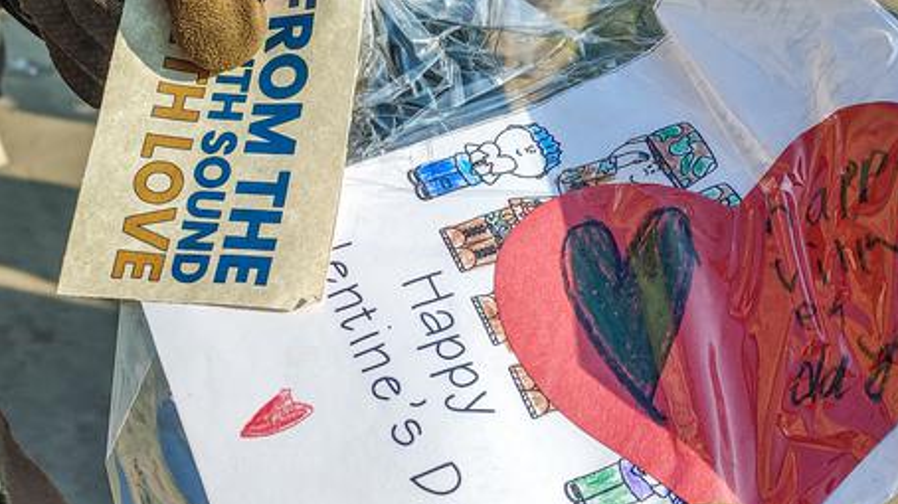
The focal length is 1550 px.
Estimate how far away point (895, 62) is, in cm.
48.2
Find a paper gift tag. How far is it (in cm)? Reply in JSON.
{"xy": [222, 151], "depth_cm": 48.6}
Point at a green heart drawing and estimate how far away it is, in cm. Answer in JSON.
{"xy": [631, 295], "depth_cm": 49.0}
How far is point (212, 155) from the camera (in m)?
0.49
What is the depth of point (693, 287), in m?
0.49
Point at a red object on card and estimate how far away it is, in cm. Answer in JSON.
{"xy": [754, 313], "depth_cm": 48.7}
